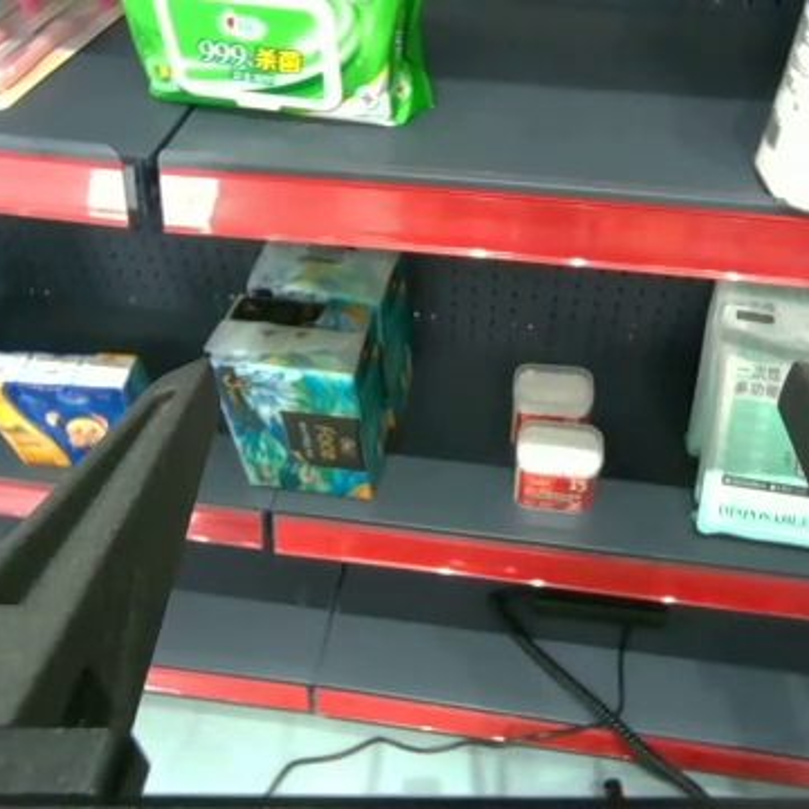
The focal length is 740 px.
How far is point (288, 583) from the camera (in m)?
1.047
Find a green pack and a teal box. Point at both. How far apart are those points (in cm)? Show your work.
Green pack: pixel (306, 57), depth ≈ 44.5 cm
Teal box: pixel (297, 367), depth ≈ 61.6 cm
Offset across the image ≈ 18.1 cm
Depth offset = 61.6 - 44.5 = 17.1 cm
Straight-line distance = √(offset across the image² + depth offset²) = √(18.1² + 17.1²) = 24.9 cm
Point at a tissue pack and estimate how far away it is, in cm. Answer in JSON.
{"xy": [52, 396], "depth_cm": 67.2}
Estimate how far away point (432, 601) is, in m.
1.043
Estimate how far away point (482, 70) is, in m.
0.539
